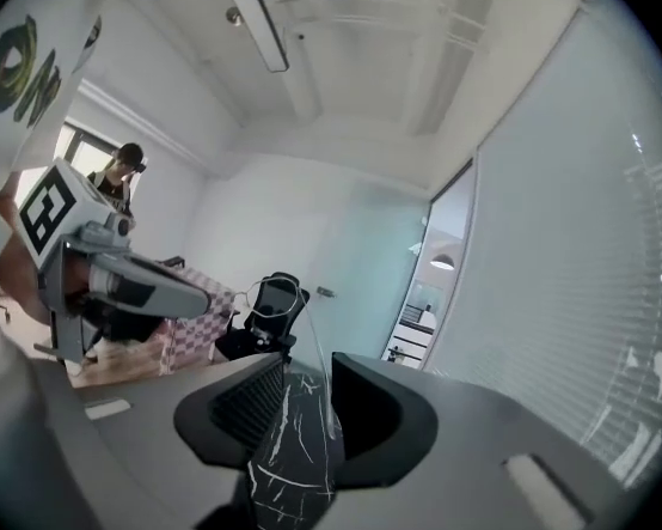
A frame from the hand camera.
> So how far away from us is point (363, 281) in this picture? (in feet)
6.5 feet
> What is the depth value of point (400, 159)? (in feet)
7.0 feet
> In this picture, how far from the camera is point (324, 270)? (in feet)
6.7 feet
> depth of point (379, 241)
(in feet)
6.6 feet
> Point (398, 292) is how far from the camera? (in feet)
6.4 feet
